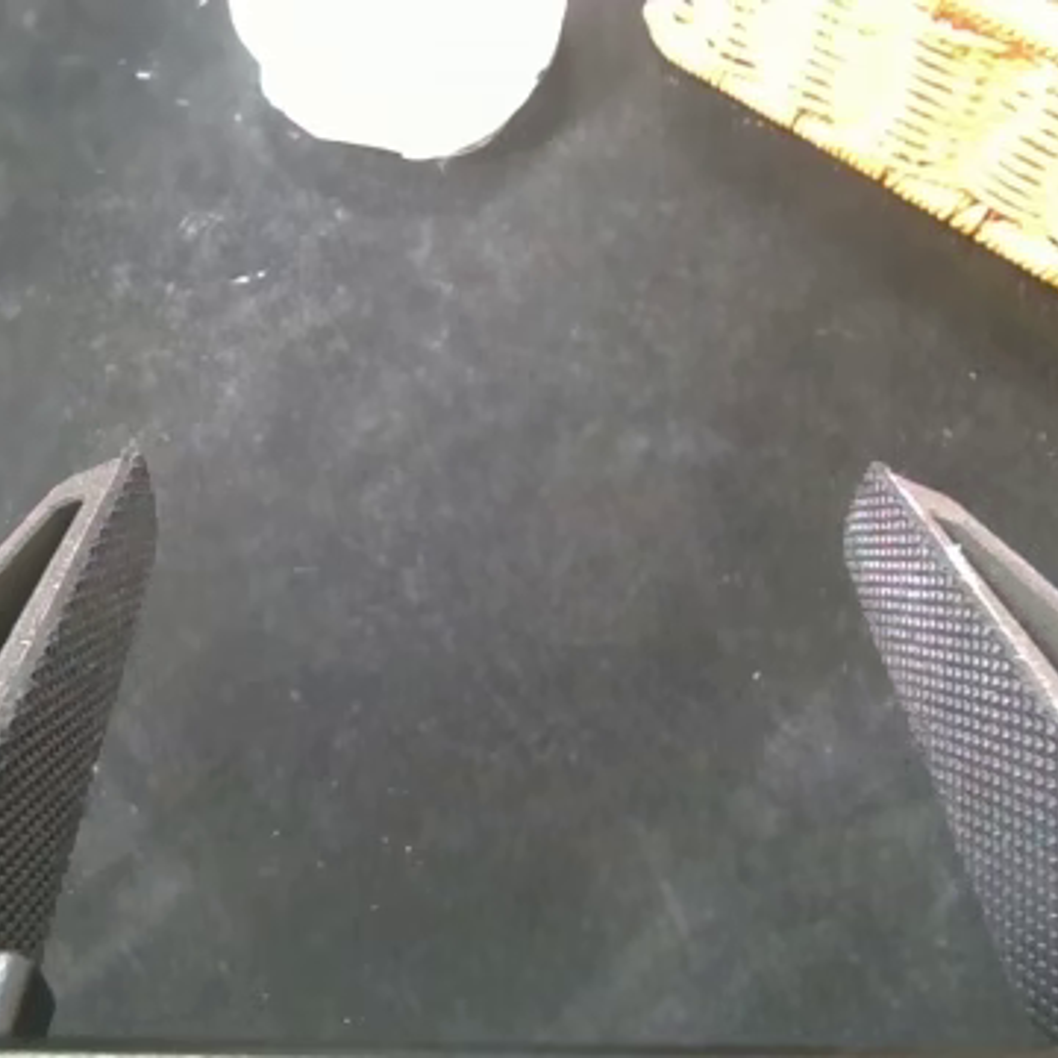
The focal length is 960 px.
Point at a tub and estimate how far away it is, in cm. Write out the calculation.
Pixel: (389, 69)
Opposite edges: (260, 80), (539, 80)
Span in pixels = 539 - 260 = 279 px
Actual span ~ 9.6 cm
Depth = focal length * actual span / span in pixels = 960 * 9.6 / 279 = 33.0 cm
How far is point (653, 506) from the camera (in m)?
0.254
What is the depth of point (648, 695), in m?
0.237
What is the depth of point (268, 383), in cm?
28.5
